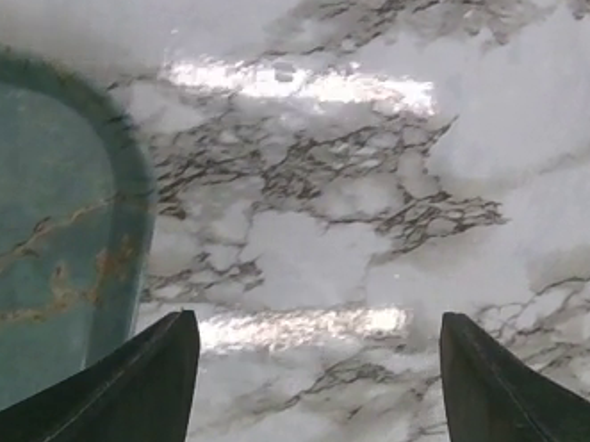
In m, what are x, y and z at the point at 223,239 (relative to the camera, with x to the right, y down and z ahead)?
(-0.027, 0.007, 0.273)

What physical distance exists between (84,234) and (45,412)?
162 mm

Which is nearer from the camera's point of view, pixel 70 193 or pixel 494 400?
pixel 494 400

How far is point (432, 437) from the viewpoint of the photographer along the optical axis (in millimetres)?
334

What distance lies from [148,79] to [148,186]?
1.60 inches

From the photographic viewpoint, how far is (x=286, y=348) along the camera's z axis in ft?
0.961

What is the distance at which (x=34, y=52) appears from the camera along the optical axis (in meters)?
0.217

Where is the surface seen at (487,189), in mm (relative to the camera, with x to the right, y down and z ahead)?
(89, -14, 318)

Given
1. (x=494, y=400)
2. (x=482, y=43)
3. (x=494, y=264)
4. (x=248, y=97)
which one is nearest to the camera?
(x=494, y=400)

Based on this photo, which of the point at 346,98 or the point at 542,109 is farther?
the point at 542,109

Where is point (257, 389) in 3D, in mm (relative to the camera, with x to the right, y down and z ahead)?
(-15, 70, 291)

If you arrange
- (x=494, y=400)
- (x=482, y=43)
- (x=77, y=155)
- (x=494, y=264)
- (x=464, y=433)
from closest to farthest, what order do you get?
(x=494, y=400) < (x=464, y=433) < (x=77, y=155) < (x=482, y=43) < (x=494, y=264)

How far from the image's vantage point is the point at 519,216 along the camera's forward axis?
0.328m

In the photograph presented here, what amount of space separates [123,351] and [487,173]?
23.2 cm

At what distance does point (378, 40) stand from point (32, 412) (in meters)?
0.224

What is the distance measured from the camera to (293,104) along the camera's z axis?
0.897 feet

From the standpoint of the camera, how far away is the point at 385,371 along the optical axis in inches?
12.42

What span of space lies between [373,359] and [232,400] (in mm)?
66

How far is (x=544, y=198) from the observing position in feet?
1.089

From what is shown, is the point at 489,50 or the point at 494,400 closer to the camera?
the point at 494,400

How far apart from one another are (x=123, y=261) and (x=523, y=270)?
193 millimetres

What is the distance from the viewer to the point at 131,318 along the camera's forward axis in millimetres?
245

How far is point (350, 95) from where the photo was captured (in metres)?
0.282
